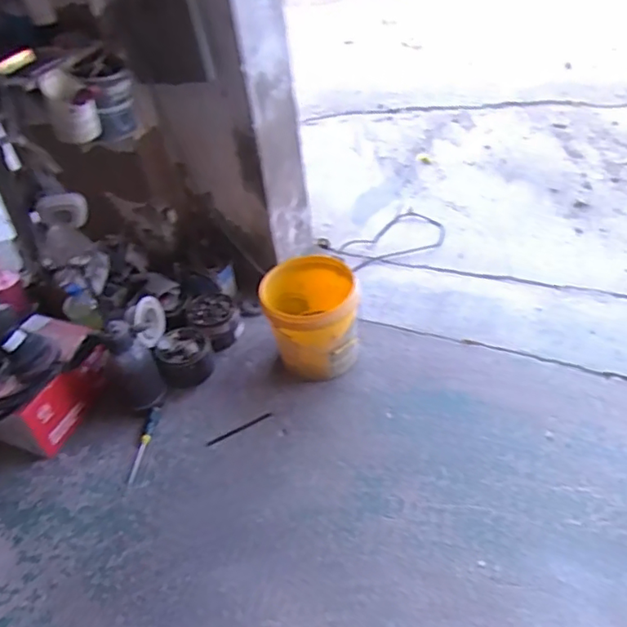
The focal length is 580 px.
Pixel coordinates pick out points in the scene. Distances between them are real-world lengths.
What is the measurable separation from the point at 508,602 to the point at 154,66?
1492 millimetres

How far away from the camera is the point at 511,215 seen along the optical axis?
88.71 inches

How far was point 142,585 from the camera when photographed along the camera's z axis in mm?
1240

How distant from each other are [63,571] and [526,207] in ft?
6.544

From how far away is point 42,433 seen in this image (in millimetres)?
1496

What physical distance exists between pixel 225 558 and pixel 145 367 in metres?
0.576

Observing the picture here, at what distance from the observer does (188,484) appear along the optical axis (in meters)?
1.403

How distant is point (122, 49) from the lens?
145.2 cm

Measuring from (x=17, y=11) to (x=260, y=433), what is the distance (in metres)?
1.205

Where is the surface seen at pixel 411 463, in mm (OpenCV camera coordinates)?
(235, 360, 1388)

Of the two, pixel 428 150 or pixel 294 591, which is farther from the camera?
pixel 428 150

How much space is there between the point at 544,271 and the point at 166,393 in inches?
50.53

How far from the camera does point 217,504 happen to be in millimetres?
1359

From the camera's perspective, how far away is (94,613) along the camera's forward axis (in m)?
1.194

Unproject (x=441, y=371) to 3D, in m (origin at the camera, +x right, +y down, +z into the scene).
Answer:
(0.348, 0.159, 1.571)

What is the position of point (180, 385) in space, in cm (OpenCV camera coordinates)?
(-37.4, 20.4, 162.7)

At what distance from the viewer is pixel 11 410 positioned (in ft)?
4.707

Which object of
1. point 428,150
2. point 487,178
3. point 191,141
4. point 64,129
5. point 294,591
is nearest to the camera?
point 294,591

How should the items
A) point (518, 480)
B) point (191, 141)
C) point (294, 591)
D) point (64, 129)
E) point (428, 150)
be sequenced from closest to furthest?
point (294, 591) < point (518, 480) < point (64, 129) < point (191, 141) < point (428, 150)

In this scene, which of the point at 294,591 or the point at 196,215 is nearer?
the point at 294,591

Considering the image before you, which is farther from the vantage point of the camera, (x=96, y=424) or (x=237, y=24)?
(x=96, y=424)

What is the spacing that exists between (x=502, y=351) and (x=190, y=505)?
92.2 centimetres

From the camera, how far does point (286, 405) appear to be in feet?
5.092
